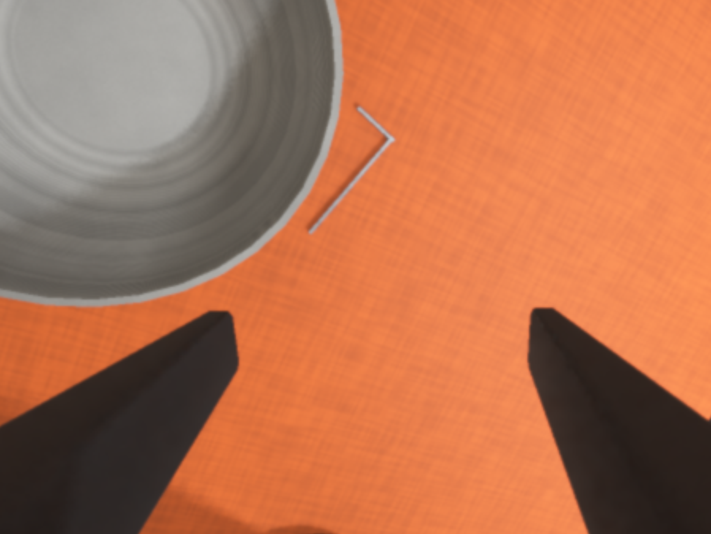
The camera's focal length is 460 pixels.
Is the hex key at [361, 171] more in the foreground than the spot at [393, 461]? Yes or no?
Yes.
Depth to the spot at [556, 57], please. (in centimetres) Reply in plain English.
I'd say 22.4cm.
depth from camera for the bowl at [108, 70]
(in centimetres) Reply in plain English.
Looks like 20.4cm.
The spot at [11, 94] and the spot at [388, 392]: which one is nearer to the camera? Reply in plain English.
It's the spot at [11, 94].
How far do you reckon the hex key at [361, 171] is from the bowl at [108, 70] in centimetres? Reply in plain English.
My estimate is 11.6cm.
